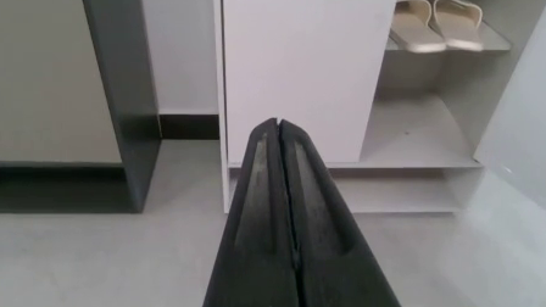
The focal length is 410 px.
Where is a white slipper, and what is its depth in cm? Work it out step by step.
Location: (457, 18)
Edges: (433, 20), (478, 25)
Size in the image = √((478 - 433)² + (25 - 20)²) = 45 px
Actual size ≈ 7.5 cm
Distance from the camera = focal length × actual size / size in the image = 410 × 7.5 / 45 = 68.3 cm
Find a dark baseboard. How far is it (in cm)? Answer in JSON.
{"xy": [191, 127], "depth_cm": 102.1}
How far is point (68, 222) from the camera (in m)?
0.83
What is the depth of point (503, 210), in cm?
85.6
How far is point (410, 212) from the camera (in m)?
0.86
